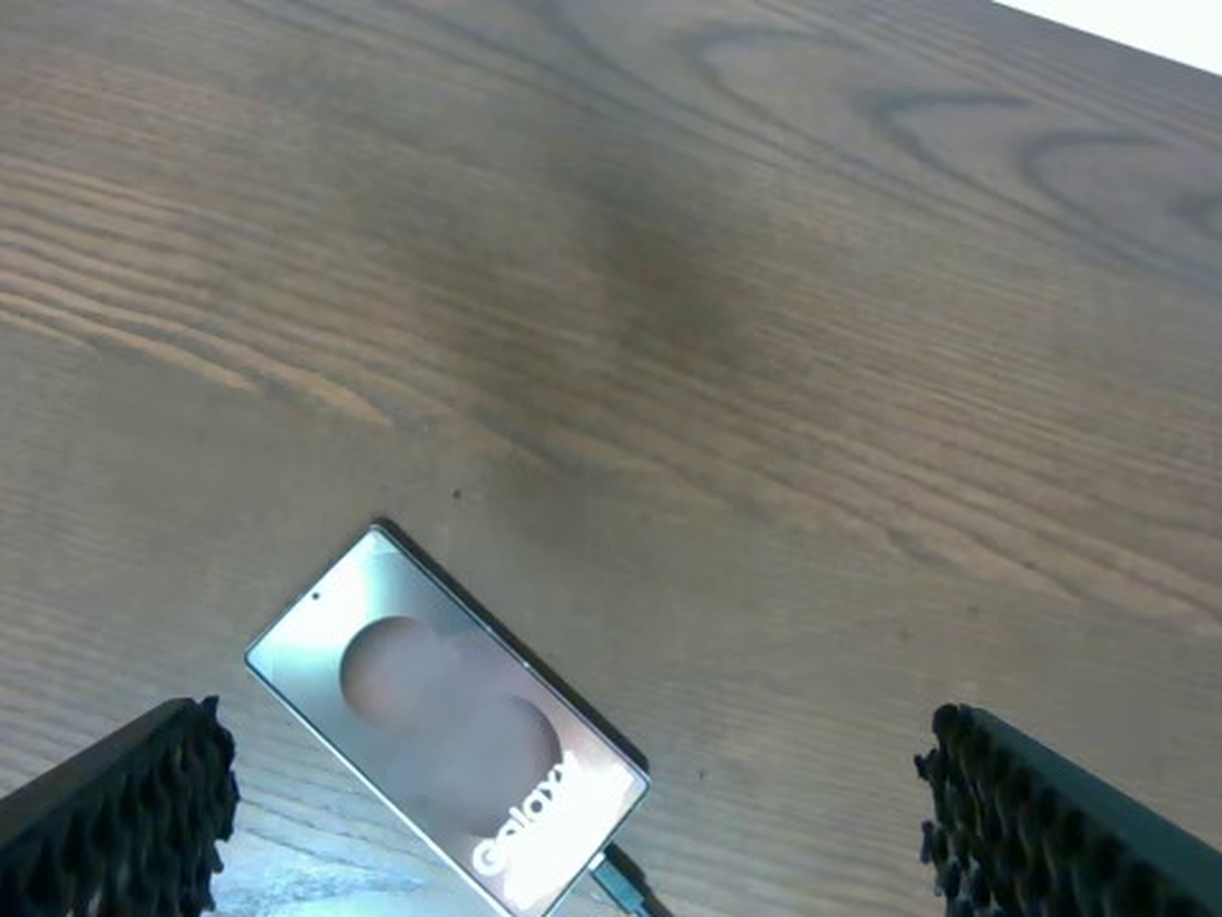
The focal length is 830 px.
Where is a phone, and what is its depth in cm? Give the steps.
Pixel: (383, 661)
Edges: (312, 588), (591, 857)
Size in the image = sqrt((591 - 312)**2 + (857 - 588)**2) = 388 px
Actual size ~ 16.0 cm
Distance = focal length * actual size / size in the image = 830 * 16.0 / 388 = 34.2 cm
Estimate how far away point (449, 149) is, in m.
0.415
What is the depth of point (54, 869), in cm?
6.5
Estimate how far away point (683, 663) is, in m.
0.371
